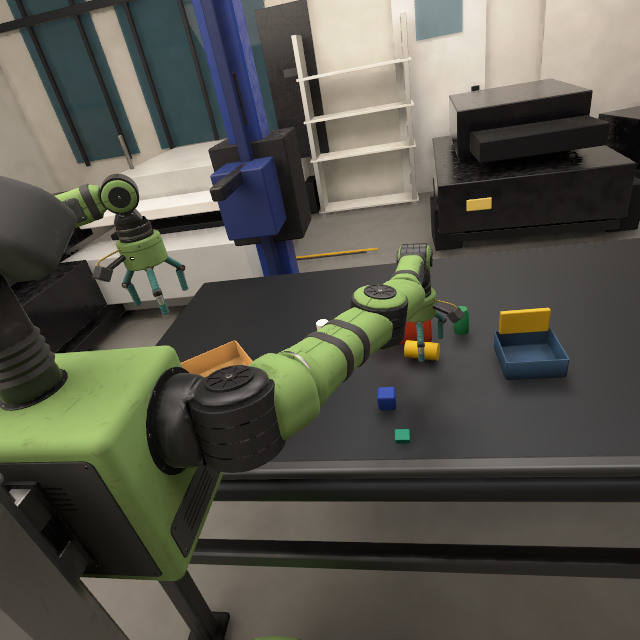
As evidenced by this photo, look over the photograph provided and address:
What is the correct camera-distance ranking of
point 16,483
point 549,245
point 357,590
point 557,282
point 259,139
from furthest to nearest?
1. point 549,245
2. point 259,139
3. point 357,590
4. point 557,282
5. point 16,483

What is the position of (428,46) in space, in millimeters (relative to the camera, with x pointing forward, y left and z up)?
(4421, -1105, 2787)

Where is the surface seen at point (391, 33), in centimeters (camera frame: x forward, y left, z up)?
(448.6, -73.9, 296.2)

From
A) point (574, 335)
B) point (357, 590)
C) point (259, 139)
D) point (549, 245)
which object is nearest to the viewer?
point (574, 335)

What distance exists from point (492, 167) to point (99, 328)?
325.8 cm

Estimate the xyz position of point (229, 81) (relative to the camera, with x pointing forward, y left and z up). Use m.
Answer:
(1.670, 0.348, 0.918)

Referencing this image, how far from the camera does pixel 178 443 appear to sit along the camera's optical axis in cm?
45.0

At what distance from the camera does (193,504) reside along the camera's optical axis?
0.523 m

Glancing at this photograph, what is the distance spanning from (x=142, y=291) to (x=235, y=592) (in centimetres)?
231.7

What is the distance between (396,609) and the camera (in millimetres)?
1396

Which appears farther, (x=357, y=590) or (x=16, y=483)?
(x=357, y=590)

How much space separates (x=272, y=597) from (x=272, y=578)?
65 mm

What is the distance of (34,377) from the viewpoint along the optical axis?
44.5 centimetres

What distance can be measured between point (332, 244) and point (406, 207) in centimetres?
114.4

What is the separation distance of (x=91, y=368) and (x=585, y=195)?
3497 millimetres

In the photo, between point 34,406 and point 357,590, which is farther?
point 357,590

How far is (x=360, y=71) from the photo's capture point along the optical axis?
4700mm

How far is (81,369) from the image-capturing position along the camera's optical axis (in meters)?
0.496

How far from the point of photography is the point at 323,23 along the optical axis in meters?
4.515

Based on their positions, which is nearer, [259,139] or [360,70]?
[259,139]

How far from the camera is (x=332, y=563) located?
106.9cm

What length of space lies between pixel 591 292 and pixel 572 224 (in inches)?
98.11

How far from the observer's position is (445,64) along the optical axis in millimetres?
4484
